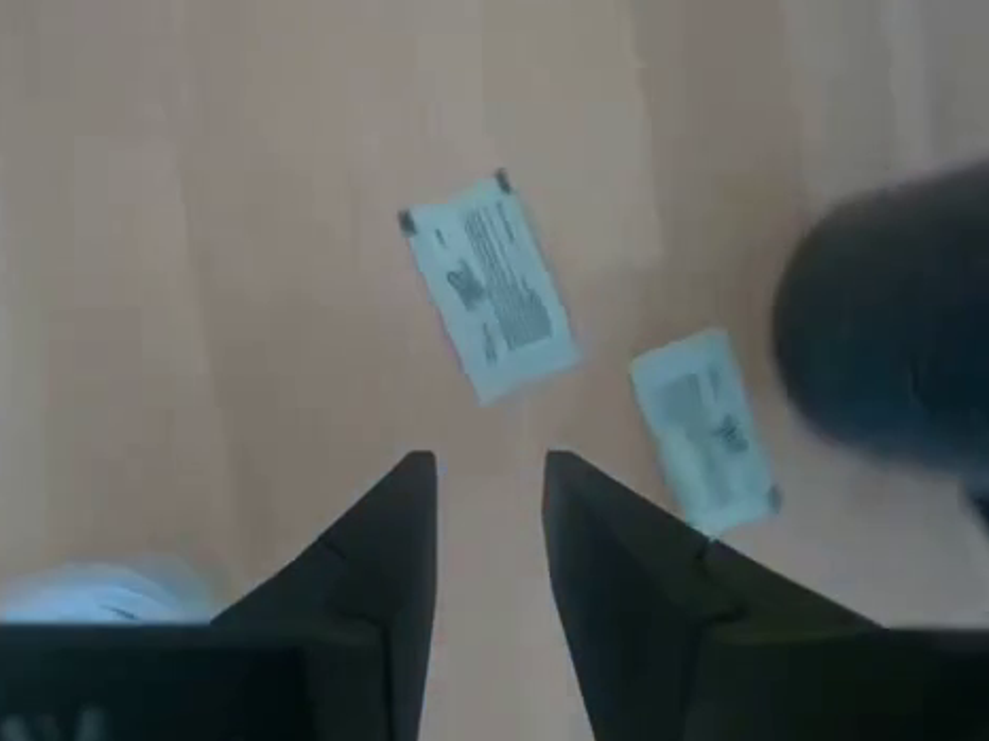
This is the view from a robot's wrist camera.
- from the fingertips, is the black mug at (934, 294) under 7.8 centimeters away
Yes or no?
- no
